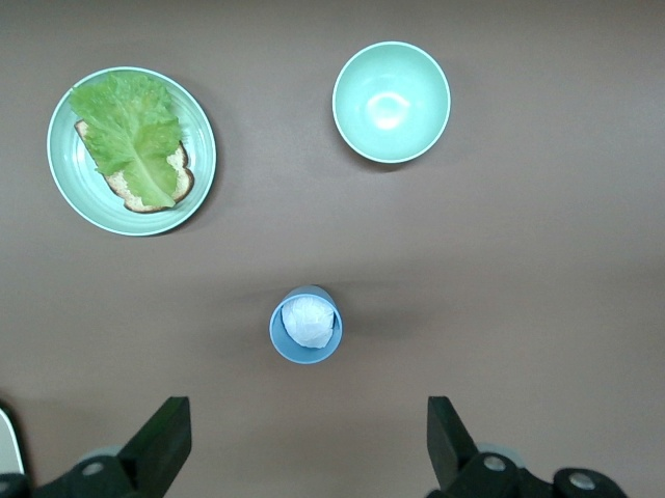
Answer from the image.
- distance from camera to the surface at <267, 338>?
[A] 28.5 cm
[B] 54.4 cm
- B
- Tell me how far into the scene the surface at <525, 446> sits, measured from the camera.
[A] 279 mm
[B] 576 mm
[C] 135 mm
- B
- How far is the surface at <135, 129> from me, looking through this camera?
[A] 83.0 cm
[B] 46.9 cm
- B
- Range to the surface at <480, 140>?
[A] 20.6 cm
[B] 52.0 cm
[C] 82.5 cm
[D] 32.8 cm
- B
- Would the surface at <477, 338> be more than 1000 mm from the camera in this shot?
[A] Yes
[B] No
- B
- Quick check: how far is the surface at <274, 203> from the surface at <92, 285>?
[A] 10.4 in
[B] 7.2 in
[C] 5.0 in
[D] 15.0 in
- A
